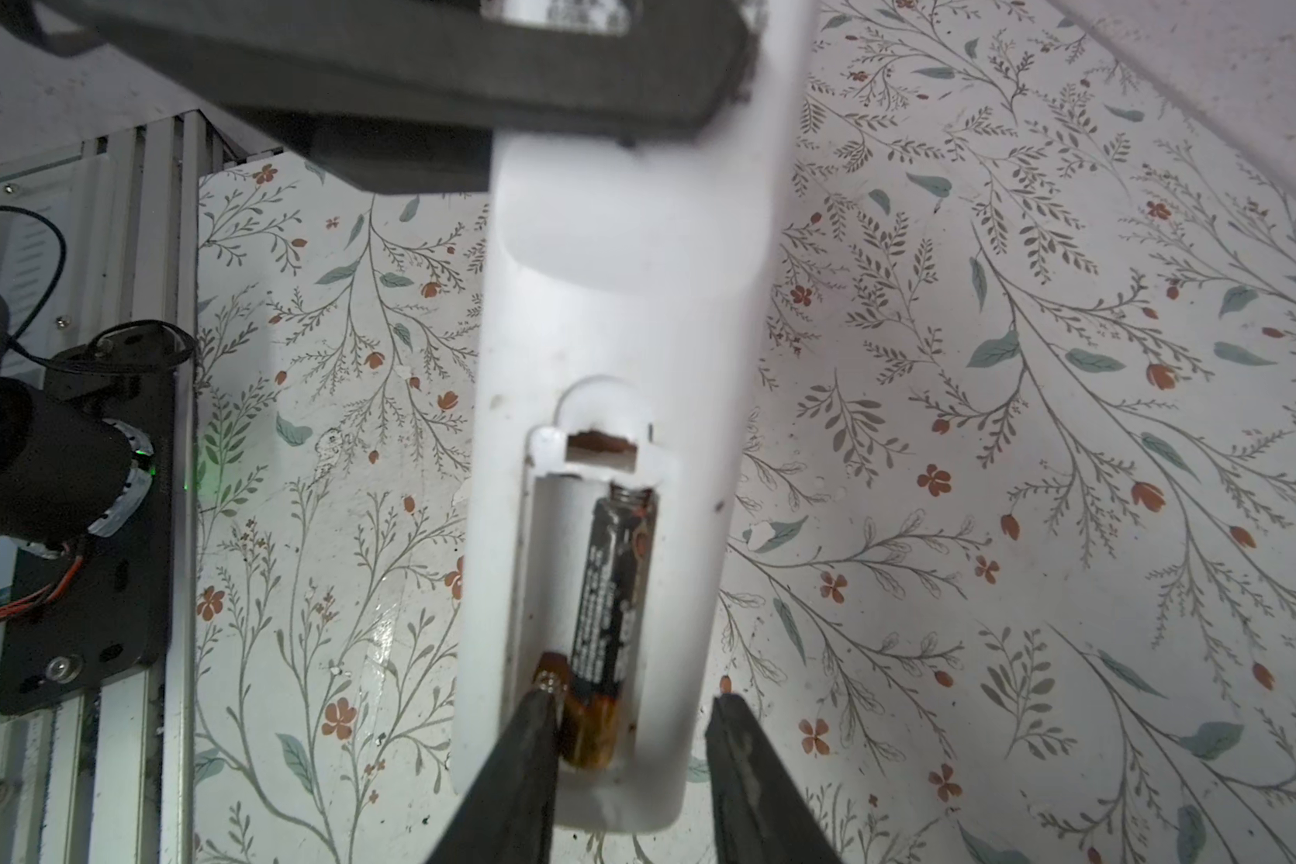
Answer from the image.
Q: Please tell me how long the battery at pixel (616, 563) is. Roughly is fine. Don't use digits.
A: four centimetres
